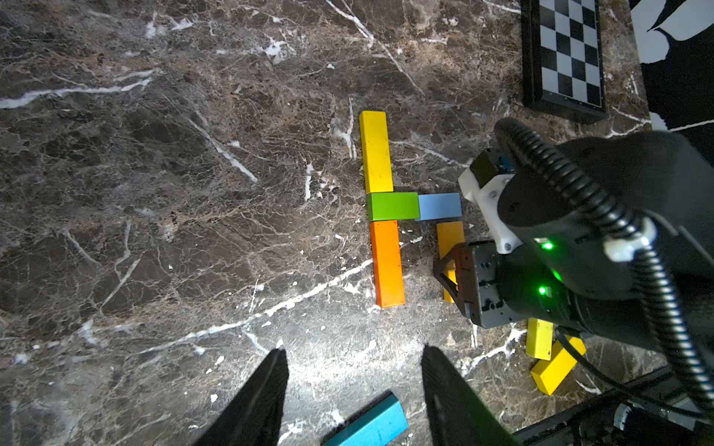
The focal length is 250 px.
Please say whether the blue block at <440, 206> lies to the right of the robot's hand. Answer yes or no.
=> yes
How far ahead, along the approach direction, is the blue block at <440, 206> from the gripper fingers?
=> approx. 8.5 in
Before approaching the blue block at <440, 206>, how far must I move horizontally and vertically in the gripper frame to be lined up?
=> right by 4.3 in, down by 1.6 in
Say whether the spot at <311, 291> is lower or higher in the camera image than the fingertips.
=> higher
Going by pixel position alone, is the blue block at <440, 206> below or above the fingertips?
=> above
